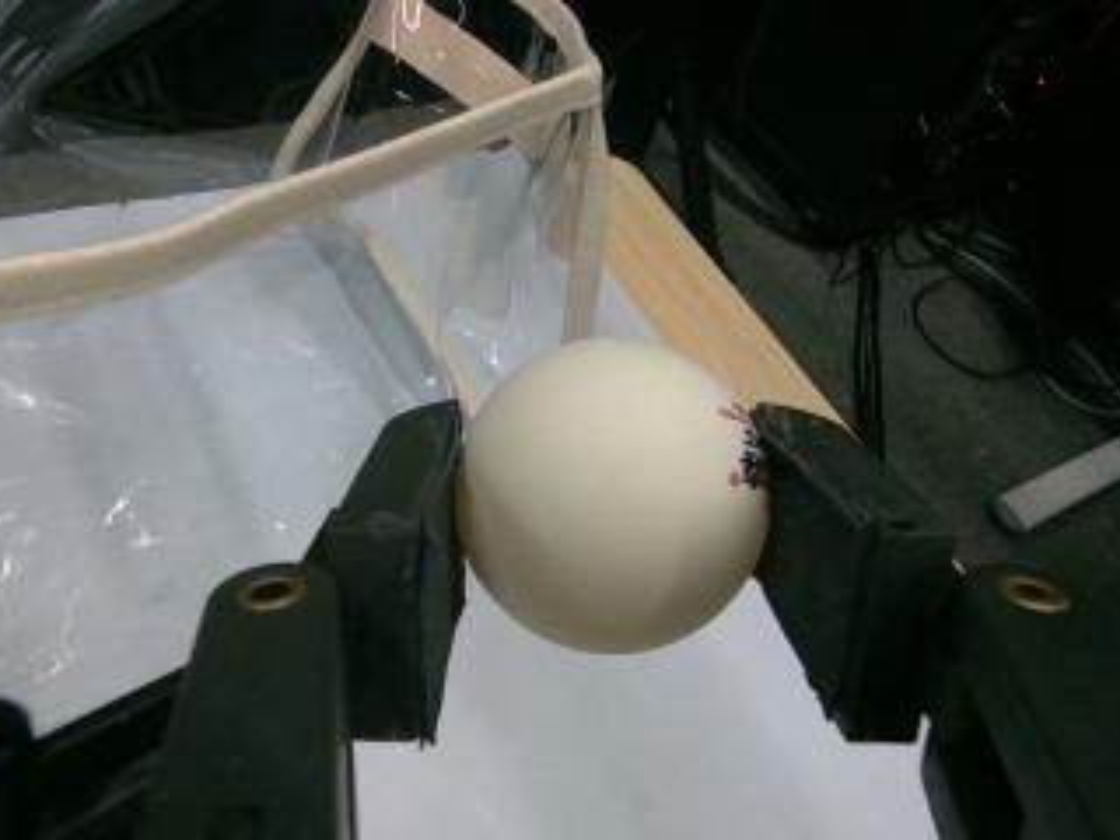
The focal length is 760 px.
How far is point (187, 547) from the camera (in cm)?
31.5
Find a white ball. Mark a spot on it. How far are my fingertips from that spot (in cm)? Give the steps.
Where the fingertips would meet: pixel (604, 463), depth ≈ 11.2 cm
White ball: pixel (610, 495), depth ≈ 8.4 cm
Ahead = object depth − fingertip depth = 8.4 − 11.2 = -2.8 cm
Right of the fingertips ≈ -0.2 cm
Down from the fingertips ≈ 0.2 cm
Distance = √(ahead² + right² + down²) = √((-2.8)² + (-0.2)² + 0.2²) = 2.8 cm
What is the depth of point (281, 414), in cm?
36.2
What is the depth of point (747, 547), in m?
0.089
